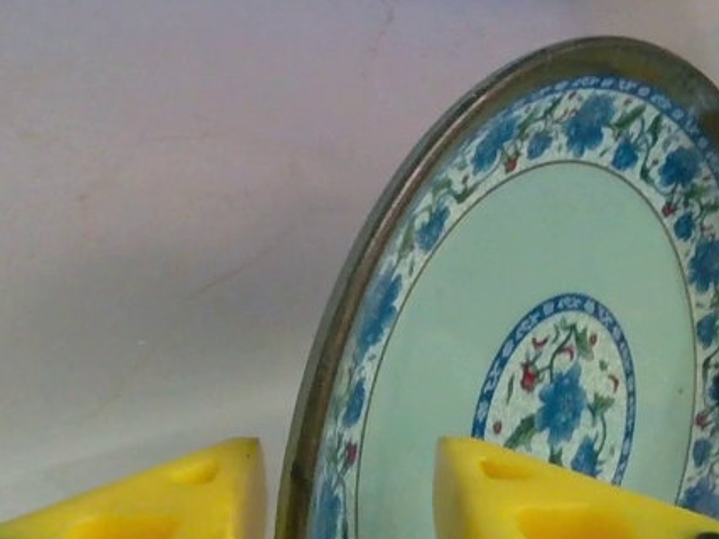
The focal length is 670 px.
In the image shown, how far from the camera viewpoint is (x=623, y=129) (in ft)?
0.432

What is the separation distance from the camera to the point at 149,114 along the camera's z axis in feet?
0.650

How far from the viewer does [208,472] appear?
8.2 centimetres

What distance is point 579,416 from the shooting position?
0.146 meters

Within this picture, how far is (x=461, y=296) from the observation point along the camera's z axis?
0.119m

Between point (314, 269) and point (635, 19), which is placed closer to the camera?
point (314, 269)

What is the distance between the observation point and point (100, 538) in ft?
0.237

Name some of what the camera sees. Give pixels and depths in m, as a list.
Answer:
- plate (557,310): 0.137 m

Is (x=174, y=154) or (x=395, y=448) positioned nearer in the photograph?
(x=395, y=448)

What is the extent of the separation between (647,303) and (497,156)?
0.209 feet

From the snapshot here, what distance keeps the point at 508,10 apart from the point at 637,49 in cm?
20.2

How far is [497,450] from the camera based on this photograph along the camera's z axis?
0.087 metres

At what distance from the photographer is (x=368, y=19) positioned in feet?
0.834

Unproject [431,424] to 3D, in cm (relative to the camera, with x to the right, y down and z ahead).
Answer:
(1.2, 2.7, 11.6)

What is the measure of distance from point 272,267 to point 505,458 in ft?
0.475

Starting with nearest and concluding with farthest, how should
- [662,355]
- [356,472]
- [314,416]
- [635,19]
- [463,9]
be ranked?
[314,416]
[356,472]
[662,355]
[463,9]
[635,19]

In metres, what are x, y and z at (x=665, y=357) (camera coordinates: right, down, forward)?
(0.072, 0.020, 0.159)

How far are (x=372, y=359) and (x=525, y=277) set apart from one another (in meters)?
0.043
